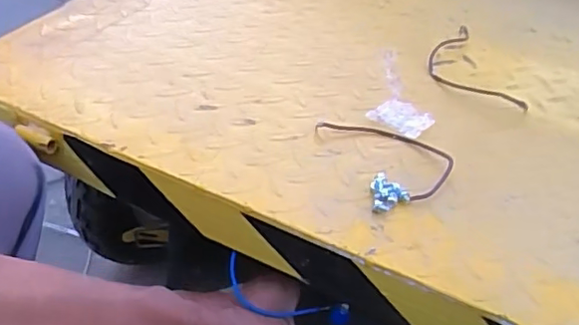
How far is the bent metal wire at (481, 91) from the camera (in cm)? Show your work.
Endpoints: (458, 28), (525, 112)
Real size: about 10.6 cm
Size in the image = sqrt((525 - 458)^2 + (112 - 28)^2) = 107 px
Focal length: about 590 px
Distance = focal length * real size / size in the image = 590 * 10.6 / 107 = 58.4 cm
